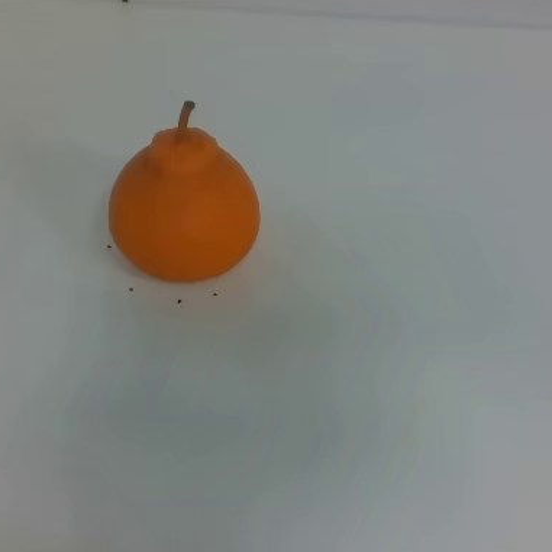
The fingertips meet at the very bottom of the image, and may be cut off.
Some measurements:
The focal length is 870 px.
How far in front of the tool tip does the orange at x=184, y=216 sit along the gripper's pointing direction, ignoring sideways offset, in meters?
About 0.314 meters.
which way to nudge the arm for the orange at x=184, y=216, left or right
Left.
